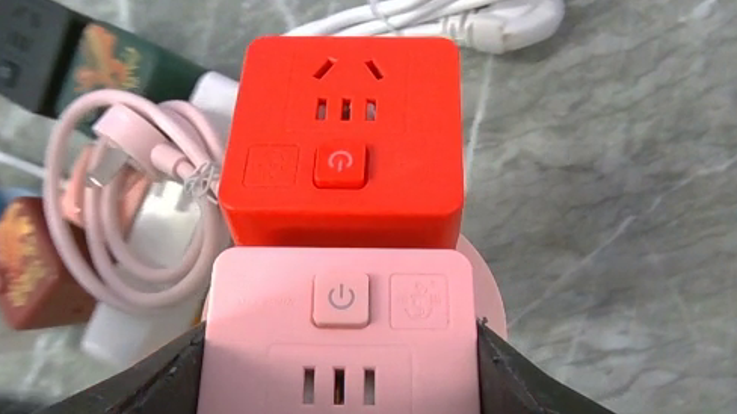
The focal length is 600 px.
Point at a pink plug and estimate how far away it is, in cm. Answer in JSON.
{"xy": [340, 398], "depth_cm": 13.1}
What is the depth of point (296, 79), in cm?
15.4
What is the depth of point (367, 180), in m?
0.14
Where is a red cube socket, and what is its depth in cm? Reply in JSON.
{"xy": [343, 156], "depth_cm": 14.0}
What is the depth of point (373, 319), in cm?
13.5
